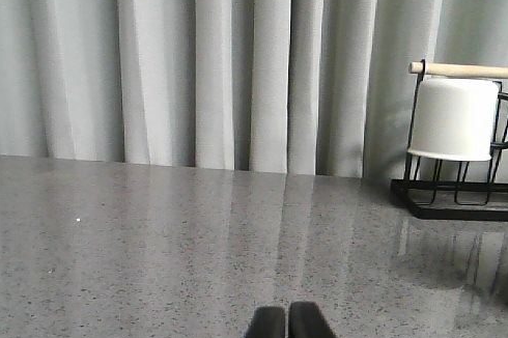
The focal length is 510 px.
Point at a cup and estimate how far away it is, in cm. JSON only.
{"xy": [456, 108], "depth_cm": 56.4}
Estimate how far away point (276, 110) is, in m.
0.742
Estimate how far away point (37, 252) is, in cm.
45.3
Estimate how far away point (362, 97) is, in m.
0.765
